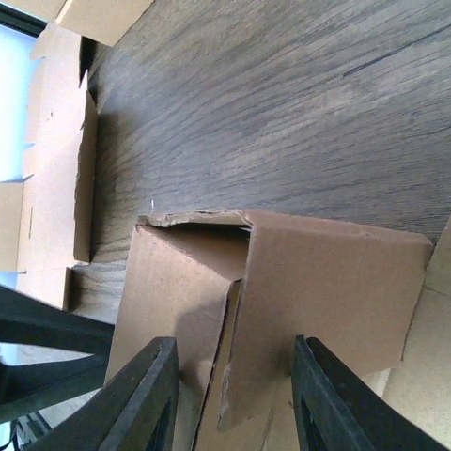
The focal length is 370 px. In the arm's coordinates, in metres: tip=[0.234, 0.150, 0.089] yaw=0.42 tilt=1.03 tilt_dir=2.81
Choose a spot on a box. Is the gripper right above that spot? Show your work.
Box: pixel (229, 282)
Where the gripper would land: (235, 357)
Gap right in the image ≈ 0.013 m
Gap up in the image ≈ 0.019 m
Image right, in the arm's axes = (cos(yaw), sin(yaw)) = (cos(0.42), sin(0.42)) = (0.913, 0.408)
Image up, in the arm's axes = (-sin(yaw), cos(yaw)) = (-0.408, 0.913)
Move = gap right × image right + gap up × image up = 0.013 × (0.913, 0.408) + 0.019 × (-0.408, 0.913) = (0.004, 0.023) m
New position = tip + move = (0.234, 0.150) + (0.004, 0.023) = (0.238, 0.173) m
Distance to move = √(0.004² + 0.023²) = 0.023 m
Lined up (within 0.02 m)? 0.023 ≥ 0.02, so no
